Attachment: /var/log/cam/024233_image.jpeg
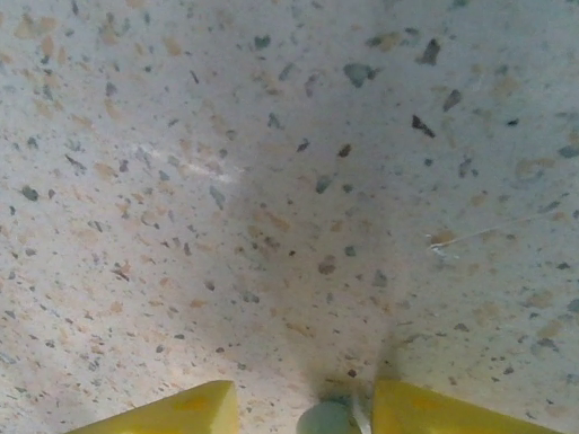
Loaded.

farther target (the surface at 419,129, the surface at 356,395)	surface at 356,395
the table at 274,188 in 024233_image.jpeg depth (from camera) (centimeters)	7.6
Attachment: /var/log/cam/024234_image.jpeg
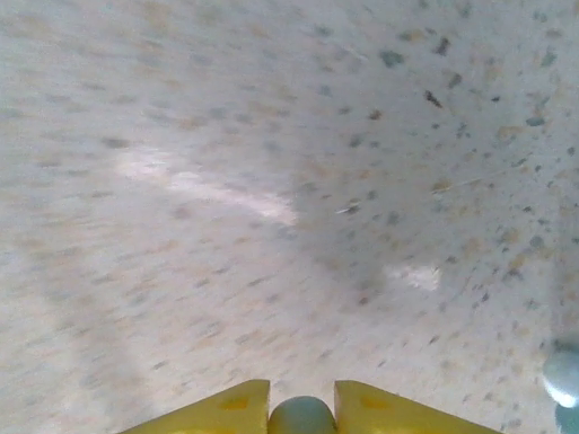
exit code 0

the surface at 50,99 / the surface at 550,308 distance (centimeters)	13.4
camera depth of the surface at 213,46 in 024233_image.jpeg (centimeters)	6.7
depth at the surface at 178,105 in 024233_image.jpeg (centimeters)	7.3
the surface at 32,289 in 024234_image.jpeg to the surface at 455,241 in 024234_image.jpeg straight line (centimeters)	13.3
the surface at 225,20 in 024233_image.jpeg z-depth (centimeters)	6.5
